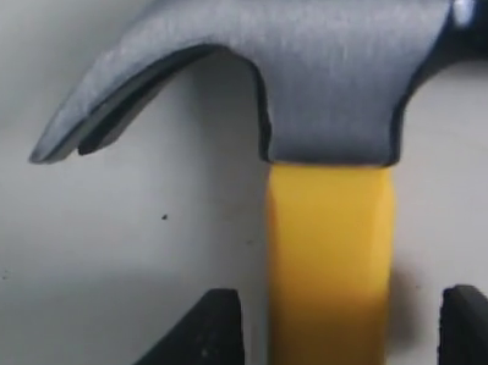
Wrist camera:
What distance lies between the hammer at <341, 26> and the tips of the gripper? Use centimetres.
~6.0 cm

